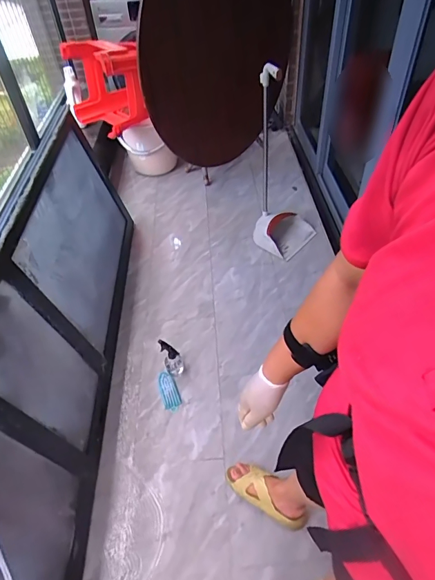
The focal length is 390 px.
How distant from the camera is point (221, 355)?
57.71 inches

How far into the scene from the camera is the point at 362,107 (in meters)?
2.013

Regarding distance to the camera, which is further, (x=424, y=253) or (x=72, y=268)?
(x=72, y=268)

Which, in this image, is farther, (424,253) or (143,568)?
(143,568)

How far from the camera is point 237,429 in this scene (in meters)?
1.264

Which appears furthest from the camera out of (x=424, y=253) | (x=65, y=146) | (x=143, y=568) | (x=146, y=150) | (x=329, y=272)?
(x=146, y=150)

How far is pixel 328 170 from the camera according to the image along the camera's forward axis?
6.821ft

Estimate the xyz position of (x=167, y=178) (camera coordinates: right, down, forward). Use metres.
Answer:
(-0.295, -0.656, 2.299)

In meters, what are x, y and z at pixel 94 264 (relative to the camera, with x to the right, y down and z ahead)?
(-0.485, -0.099, 1.536)

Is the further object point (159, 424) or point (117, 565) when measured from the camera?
point (159, 424)

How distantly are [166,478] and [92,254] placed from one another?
2.836 feet

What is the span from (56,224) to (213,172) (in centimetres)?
109.4

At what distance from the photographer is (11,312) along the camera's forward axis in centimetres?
104.3

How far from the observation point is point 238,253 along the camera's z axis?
1.811m

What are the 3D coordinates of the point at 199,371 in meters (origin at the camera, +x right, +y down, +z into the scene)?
(-0.067, 0.299, 1.440)

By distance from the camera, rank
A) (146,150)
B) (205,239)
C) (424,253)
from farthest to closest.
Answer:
1. (146,150)
2. (205,239)
3. (424,253)

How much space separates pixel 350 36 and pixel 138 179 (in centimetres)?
127.2

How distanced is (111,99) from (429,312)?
2295mm

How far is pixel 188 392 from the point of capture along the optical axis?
4.539 ft

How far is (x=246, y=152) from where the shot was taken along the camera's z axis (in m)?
2.381

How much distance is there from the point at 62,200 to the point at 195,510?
3.695 feet

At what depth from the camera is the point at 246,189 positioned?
2.104 meters

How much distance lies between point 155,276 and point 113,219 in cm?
32.0
